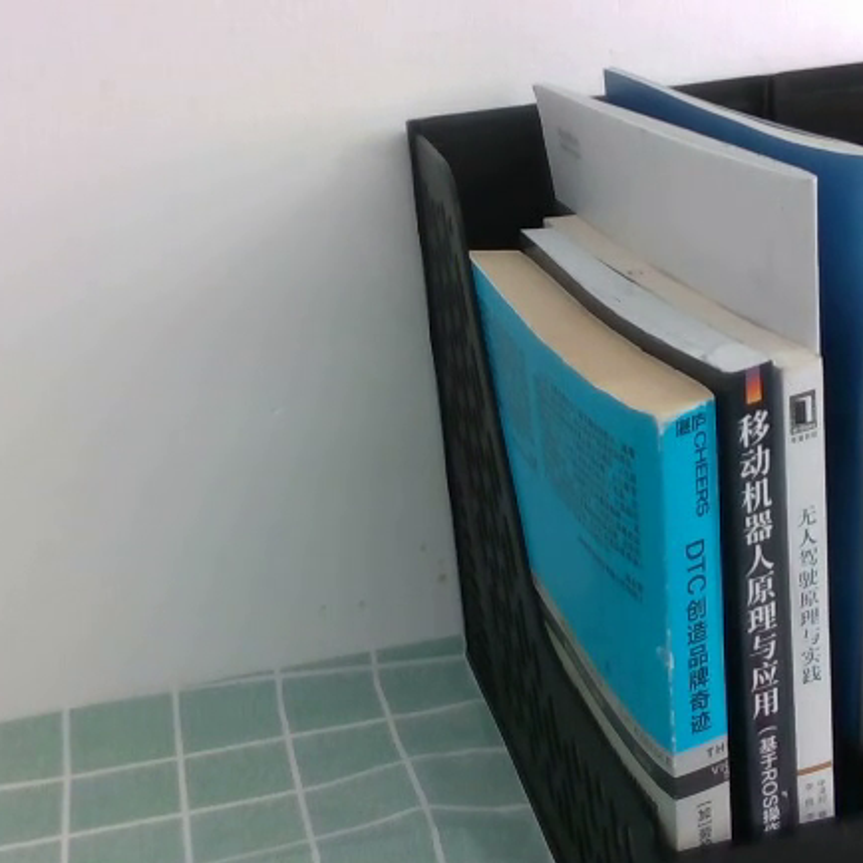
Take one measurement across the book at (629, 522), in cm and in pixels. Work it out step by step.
Real span ≈ 17.8 cm
Edge pixels: (587, 313), (694, 845)
Span in pixels = sqrt((694 - 587)^2 + (845 - 313)^2) = 543 px
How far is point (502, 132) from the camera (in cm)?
54.0
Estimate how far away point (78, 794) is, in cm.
58.6
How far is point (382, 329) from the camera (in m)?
0.60
